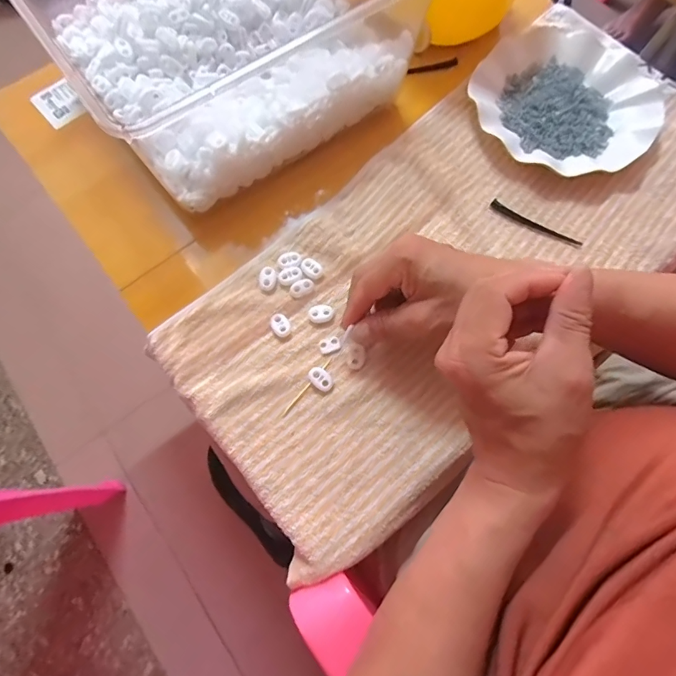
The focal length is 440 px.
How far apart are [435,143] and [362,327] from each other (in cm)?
23.8

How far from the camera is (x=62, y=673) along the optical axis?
750 mm

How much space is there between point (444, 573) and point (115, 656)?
0.776 metres

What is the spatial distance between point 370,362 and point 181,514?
0.639 metres

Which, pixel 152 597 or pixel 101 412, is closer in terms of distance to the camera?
pixel 152 597

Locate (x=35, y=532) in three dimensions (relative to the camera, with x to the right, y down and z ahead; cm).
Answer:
(-55.8, 36.0, 82.1)

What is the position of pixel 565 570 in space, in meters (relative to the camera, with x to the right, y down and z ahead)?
(0.135, 0.137, 0.262)

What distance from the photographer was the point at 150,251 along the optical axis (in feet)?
1.507

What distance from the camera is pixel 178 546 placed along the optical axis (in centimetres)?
80.1

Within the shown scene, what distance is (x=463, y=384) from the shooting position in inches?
9.26

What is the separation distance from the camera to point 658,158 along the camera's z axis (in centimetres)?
45.0

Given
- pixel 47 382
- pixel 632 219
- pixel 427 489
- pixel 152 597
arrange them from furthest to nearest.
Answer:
pixel 47 382, pixel 152 597, pixel 632 219, pixel 427 489

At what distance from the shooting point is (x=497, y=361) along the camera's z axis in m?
0.231

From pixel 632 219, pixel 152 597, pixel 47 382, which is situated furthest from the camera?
pixel 47 382

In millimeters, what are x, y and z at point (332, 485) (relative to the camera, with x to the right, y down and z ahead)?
(-4, 116, 351)

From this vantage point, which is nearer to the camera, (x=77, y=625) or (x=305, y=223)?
(x=305, y=223)

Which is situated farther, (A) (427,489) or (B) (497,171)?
(B) (497,171)

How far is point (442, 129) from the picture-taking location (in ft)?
1.530

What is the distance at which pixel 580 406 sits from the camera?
0.752 ft

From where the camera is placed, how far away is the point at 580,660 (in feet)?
0.663

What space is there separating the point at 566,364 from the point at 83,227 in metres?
0.428

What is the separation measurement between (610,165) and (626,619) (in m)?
0.410

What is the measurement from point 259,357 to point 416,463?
0.158 metres
